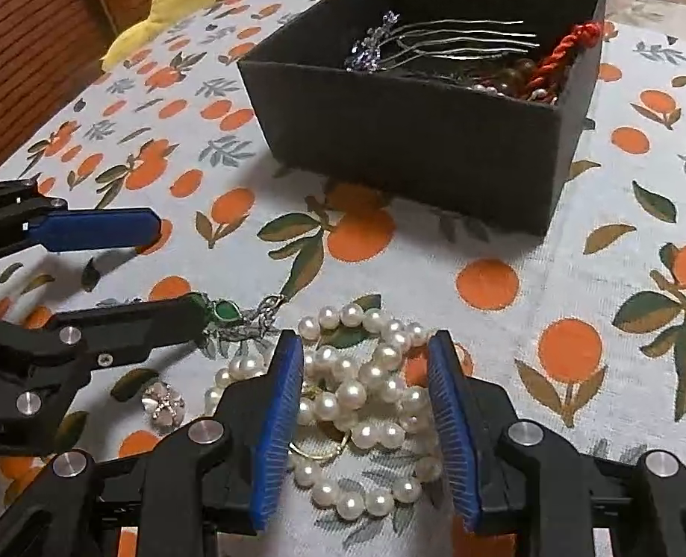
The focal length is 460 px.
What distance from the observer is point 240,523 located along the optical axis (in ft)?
0.23

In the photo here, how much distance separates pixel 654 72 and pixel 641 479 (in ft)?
0.77

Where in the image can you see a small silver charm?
[163,398]

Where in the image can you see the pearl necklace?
(360, 392)

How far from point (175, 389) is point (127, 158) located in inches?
6.72

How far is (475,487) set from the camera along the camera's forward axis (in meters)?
0.07

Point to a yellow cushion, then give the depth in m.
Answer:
(169, 1), 0.510 m

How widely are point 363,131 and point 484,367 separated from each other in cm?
9.3

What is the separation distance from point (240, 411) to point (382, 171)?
114mm

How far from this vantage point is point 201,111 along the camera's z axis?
26.7cm

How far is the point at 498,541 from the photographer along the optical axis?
0.339ft

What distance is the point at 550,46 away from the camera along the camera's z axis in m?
0.20

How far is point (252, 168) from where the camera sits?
0.22m

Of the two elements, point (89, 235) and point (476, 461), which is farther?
point (89, 235)

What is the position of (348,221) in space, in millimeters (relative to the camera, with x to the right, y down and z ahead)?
(2, -23, 182)

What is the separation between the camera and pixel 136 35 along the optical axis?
508 mm

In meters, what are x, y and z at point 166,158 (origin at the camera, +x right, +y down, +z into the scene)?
(-0.101, -0.067, 0.243)

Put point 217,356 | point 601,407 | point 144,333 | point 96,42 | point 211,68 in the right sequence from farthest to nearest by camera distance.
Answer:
point 96,42 > point 211,68 > point 217,356 > point 144,333 > point 601,407

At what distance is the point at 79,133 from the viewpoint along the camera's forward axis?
0.999ft
